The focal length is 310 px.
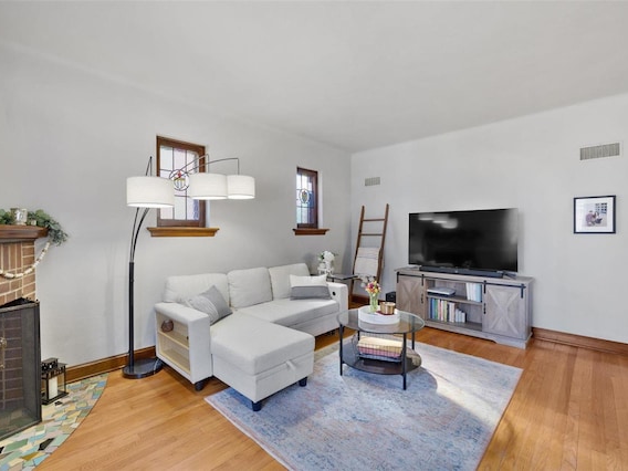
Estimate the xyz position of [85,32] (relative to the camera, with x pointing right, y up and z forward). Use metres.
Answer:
(-1.66, 1.47, 2.18)

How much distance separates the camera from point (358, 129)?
4.43 meters

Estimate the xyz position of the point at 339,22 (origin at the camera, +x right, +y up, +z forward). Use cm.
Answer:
(18, 147, 212)

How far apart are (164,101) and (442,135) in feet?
12.5

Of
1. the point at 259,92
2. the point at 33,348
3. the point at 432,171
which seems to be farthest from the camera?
the point at 432,171

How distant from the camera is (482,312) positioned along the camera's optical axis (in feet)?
12.8

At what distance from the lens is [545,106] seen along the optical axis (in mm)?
3652

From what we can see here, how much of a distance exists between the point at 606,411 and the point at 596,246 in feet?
6.40

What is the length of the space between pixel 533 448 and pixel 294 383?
65.0 inches

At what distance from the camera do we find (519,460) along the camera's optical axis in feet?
6.02

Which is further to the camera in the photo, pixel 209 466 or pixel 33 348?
pixel 33 348

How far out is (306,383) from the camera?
2661 mm

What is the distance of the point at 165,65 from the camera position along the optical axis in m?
2.63

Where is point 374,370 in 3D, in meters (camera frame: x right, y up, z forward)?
(0.51, -1.15, 2.62)

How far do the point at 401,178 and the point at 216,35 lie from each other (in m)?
3.64

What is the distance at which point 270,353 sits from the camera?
228 cm

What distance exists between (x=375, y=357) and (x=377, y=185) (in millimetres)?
3298

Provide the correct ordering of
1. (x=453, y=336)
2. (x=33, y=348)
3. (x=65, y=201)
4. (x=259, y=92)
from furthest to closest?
(x=453, y=336) → (x=259, y=92) → (x=65, y=201) → (x=33, y=348)

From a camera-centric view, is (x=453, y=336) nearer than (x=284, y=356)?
No

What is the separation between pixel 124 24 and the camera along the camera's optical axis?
6.90ft

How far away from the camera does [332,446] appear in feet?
6.32

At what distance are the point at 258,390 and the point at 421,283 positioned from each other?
2.88 metres

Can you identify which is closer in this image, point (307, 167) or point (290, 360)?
point (290, 360)
